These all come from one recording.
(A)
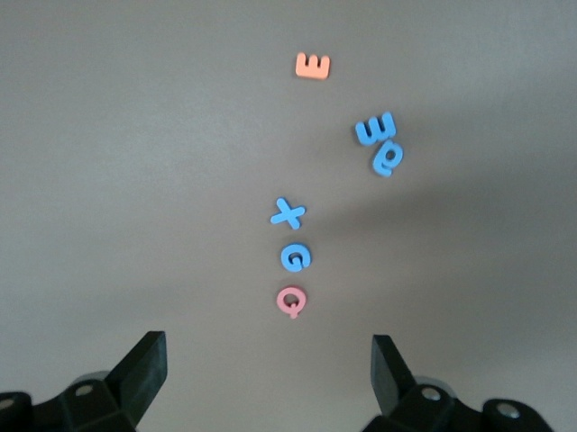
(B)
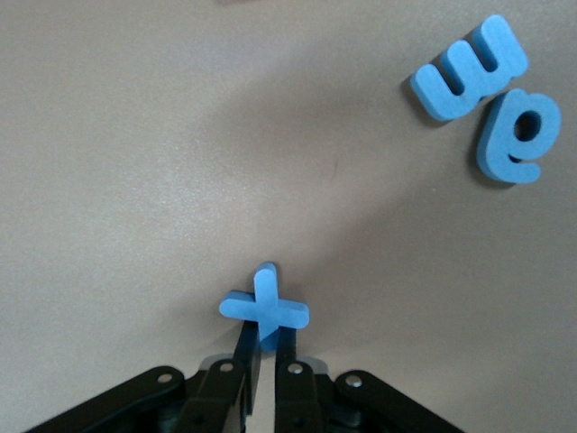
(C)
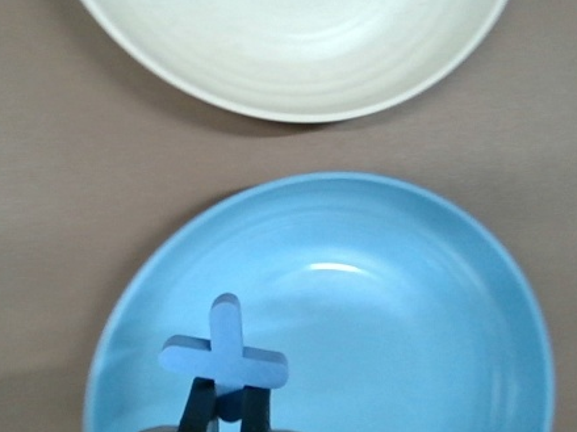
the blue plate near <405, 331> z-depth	234 millimeters
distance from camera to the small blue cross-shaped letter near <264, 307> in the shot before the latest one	146 millimeters
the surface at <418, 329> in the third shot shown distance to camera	235 millimeters
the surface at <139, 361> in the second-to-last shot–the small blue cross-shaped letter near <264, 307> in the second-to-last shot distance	70 millimeters
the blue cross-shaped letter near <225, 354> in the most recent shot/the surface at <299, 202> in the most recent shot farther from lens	the surface at <299, 202> in the most recent shot
